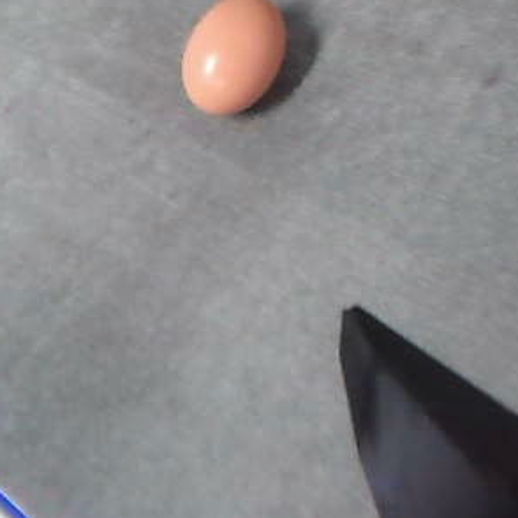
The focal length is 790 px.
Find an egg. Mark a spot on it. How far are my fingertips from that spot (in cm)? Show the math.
Where the fingertips would meet: pixel (170, 336), depth ≈ 12.3 cm
Egg: pixel (233, 53), depth ≈ 34.2 cm
Ahead = object depth − fingertip depth = 34.2 − 12.3 = 21.9 cm
Right of the fingertips ≈ 2.9 cm
Down from the fingertips ≈ -6.9 cm
Total distance = √(ahead² + right² + down²) = √(21.9² + 2.9² + (-6.9)²) = 23.1 cm
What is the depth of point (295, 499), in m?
0.298
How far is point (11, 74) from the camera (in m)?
0.440
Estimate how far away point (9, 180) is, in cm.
41.1
